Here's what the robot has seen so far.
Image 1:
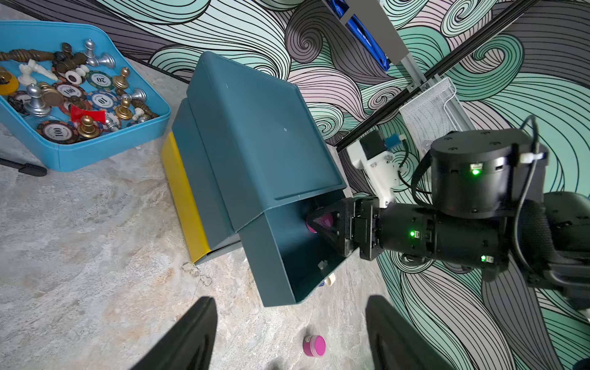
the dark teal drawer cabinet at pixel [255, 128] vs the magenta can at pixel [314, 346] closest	The dark teal drawer cabinet
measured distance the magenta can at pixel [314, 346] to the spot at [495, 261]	34.0 cm
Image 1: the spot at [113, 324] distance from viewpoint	26.4 cm
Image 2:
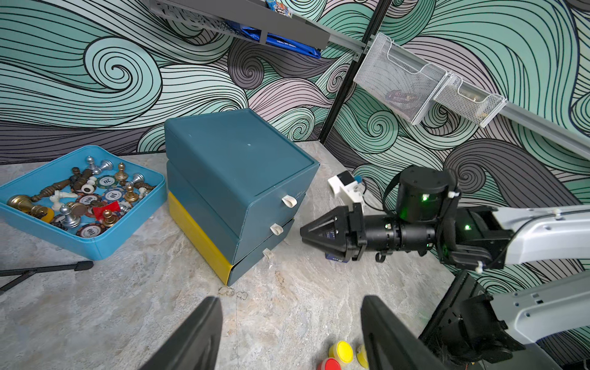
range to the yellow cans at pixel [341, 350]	35.8 cm
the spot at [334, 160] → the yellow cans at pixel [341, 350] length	63.8 cm
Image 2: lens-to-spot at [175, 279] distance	38.0 cm
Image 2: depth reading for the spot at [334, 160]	86.9 cm
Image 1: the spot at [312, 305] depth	46.8 cm
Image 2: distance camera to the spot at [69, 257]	35.4 cm
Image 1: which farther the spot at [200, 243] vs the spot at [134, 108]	The spot at [134, 108]
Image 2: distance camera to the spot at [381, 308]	8.2 cm
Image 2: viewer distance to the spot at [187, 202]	38.0 cm
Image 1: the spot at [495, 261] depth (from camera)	18.8 cm
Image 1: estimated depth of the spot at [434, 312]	65.2 cm
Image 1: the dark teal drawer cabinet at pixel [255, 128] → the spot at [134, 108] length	29.8 cm
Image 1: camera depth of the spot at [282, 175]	24.7 cm
